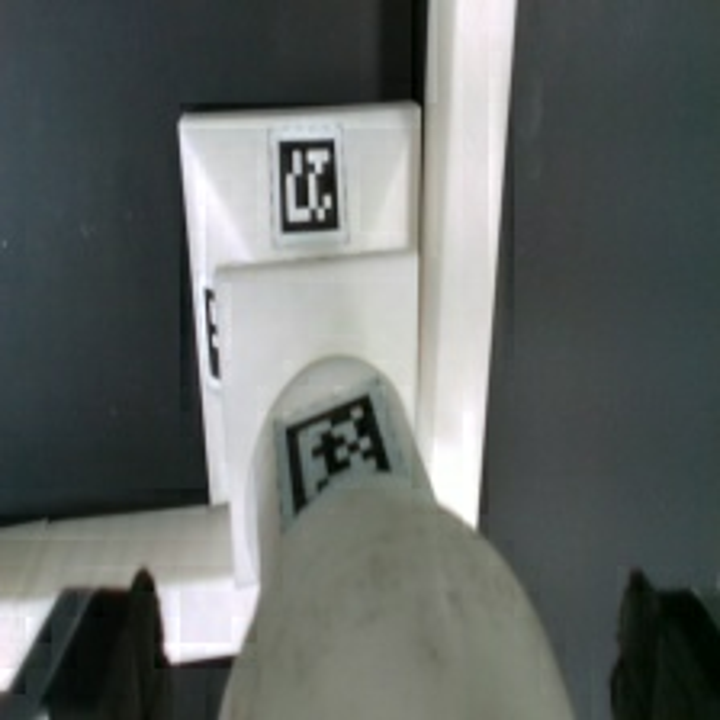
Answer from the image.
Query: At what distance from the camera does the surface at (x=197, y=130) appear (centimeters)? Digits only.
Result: 17.0
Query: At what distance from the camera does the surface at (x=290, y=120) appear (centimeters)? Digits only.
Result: 17.6
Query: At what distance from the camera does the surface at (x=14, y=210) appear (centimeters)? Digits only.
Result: 17.6
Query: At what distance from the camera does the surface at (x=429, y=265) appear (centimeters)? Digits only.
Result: 18.2
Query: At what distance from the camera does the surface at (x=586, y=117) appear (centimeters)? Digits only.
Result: 20.4
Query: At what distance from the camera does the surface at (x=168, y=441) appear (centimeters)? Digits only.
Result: 20.3
